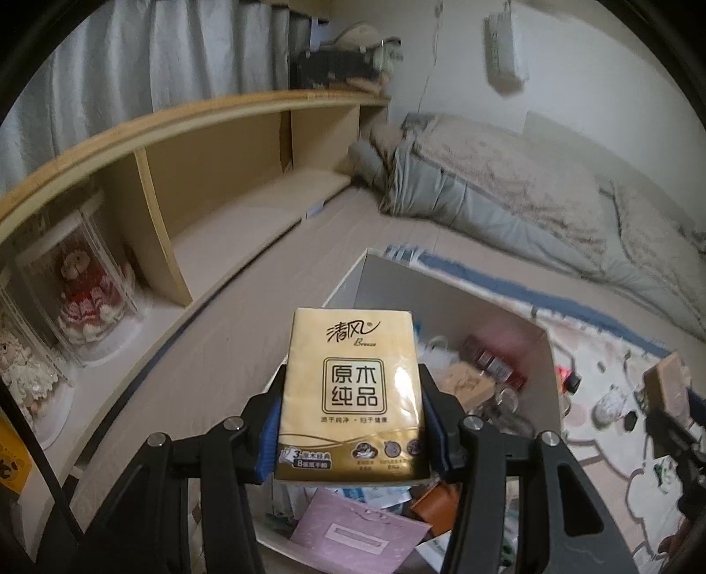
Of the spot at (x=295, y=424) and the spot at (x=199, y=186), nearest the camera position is the spot at (x=295, y=424).
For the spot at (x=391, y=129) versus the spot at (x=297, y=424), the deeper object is the spot at (x=391, y=129).
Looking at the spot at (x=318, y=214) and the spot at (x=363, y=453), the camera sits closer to the spot at (x=363, y=453).
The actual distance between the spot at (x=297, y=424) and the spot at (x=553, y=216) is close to 0.83 m.
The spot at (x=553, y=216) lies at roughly 0.59 m from the camera.
